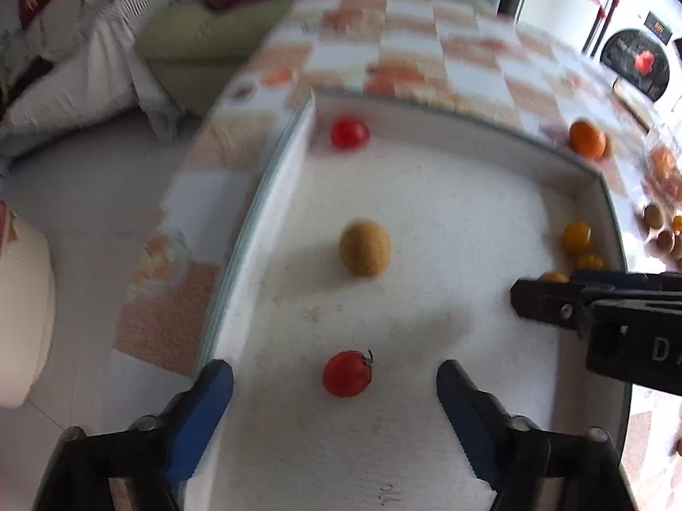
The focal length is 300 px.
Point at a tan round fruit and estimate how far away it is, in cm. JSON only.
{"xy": [365, 244], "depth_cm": 12.6}
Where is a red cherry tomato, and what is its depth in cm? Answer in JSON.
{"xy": [346, 375], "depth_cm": 11.3}
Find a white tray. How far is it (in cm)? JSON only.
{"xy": [304, 482], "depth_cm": 11.3}
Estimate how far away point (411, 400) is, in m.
0.124
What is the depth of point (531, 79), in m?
0.216
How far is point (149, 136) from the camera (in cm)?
96.4
